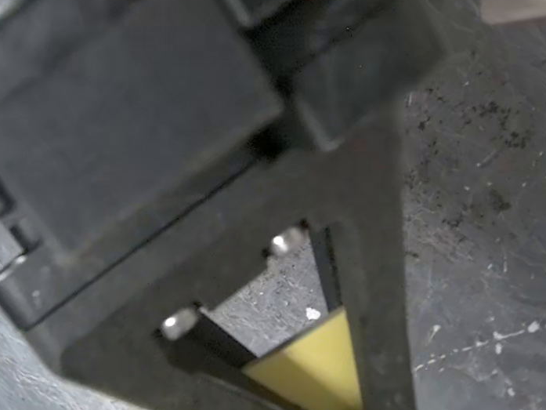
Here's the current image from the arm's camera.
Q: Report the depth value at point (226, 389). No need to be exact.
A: Approximately 0.09 m
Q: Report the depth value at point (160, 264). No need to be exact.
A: Approximately 0.08 m
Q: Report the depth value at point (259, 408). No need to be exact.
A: Approximately 0.10 m
